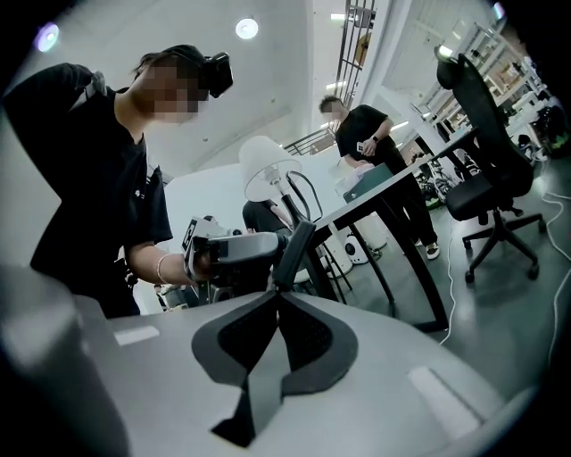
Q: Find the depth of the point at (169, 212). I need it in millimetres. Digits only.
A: 2503
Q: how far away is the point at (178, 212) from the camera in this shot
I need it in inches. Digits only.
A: 98.8
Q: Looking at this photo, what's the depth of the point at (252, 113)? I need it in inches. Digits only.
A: 176.7
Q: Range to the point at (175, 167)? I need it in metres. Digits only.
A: 4.738
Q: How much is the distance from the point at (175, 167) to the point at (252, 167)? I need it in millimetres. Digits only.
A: 6745
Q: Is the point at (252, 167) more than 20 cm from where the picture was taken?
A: yes
